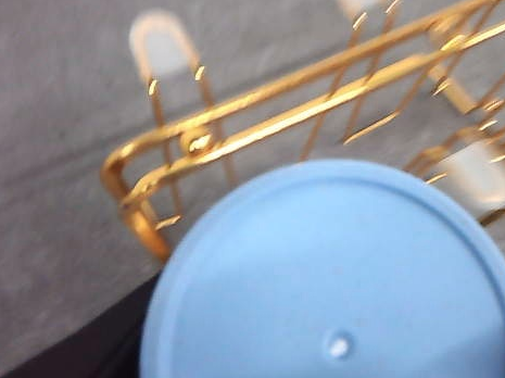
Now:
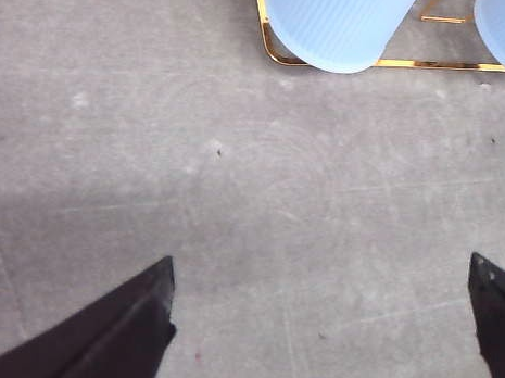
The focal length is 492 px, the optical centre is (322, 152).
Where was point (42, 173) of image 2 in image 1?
out of view
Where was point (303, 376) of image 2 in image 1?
out of view
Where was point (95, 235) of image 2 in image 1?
out of view
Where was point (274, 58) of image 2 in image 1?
hidden
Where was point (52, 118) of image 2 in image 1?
out of view
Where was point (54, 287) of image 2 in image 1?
out of view
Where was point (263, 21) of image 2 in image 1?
hidden
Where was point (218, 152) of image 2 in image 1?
out of view
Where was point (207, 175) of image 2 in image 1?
out of view
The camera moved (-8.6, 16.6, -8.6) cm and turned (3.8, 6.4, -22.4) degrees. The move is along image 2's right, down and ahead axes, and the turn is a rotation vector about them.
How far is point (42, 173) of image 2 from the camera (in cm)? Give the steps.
Same point in image 1: out of view, so can't triangulate
Depth ≈ 25.4 cm
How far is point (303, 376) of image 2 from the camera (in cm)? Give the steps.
Same point in image 1: out of view, so can't triangulate
Depth ≈ 26.8 cm
